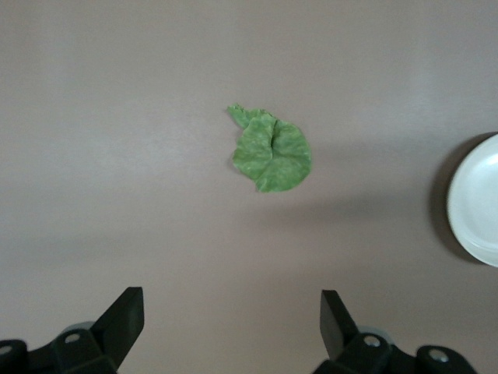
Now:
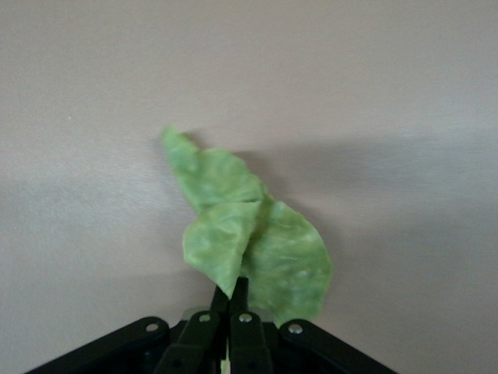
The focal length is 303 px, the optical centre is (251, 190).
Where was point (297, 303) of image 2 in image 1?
[301, 158]
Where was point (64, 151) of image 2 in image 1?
[200, 97]
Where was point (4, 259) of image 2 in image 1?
[173, 145]
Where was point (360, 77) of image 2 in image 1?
[328, 64]
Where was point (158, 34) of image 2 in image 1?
[241, 45]
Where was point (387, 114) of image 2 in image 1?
[339, 80]
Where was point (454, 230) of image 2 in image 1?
[367, 130]
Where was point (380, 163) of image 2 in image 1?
[336, 101]
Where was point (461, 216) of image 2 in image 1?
[370, 124]
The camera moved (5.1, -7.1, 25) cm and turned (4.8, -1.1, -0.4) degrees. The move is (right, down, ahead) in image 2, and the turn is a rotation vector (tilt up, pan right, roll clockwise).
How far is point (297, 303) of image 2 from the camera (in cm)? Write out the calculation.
Match in image 1: (301, 158)
Lens distortion: small
With the camera's turn undone = (301, 158) rotated by (-4.8, 1.1, 0.4) degrees = (307, 184)
Parallax in y = 184 - 303 = -119 px
Pixels from centre = 184 - 190 = -6 px
Depth = (focal length * move down - pixels from centre * move ahead) / parallax = (303 * (-7.1) - (-6) * 25) / (-119) = (-2151.3 - (-150)) / (-119) = -2001.3 / (-119) = 16.8 cm
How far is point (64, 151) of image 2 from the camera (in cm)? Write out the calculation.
Match in image 1: (200, 97)
Lens distortion: small
With the camera's turn undone = (200, 97) rotated by (-4.8, 1.1, 0.4) degrees = (208, 124)
Parallax in x = 208 - 64 = 144 px
Pixels from centre = 208 - 251 = -43 px
Depth = (focal length * move right - pixels from centre * move ahead) / parallax = (303 * 5.1 - (-43) * 25) / 144 = (1545.3 - (-1075)) / 144 = 2620.3 / 144 = 18.2 cm
